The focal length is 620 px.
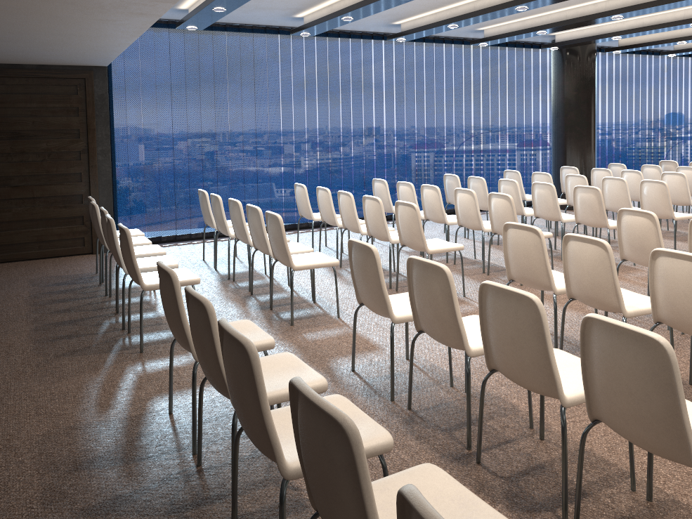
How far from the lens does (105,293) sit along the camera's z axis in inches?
244

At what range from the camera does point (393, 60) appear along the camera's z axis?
9.95 meters

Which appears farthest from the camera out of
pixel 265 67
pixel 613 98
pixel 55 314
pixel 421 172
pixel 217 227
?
pixel 613 98

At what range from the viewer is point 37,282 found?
6693mm

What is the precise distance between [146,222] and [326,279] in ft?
11.0

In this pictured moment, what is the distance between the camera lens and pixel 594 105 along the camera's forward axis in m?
11.0

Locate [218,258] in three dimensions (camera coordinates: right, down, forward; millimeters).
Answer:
(-1584, -23, 7758)

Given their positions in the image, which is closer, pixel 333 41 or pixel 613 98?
pixel 333 41

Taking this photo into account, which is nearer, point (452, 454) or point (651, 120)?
point (452, 454)

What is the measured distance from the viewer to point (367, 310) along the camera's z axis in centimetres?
544

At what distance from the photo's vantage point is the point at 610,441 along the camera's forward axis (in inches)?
126

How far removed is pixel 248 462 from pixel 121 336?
7.42ft

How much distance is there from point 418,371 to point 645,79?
11.4 metres

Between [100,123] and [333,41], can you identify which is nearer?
[100,123]

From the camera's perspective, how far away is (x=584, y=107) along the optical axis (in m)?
10.9

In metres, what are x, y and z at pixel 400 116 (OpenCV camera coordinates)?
(0.91, -2.40, 10.16)

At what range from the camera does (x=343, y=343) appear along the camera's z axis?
15.3 feet

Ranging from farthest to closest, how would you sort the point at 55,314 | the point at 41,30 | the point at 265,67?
the point at 265,67 → the point at 55,314 → the point at 41,30

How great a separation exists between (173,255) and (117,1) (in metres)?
4.42

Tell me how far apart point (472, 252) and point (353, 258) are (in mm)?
4266

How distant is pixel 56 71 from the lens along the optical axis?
7.50 meters

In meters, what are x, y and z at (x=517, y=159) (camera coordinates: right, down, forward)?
(3.23, -1.88, 11.47)

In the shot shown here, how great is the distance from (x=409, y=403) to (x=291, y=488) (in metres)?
0.94
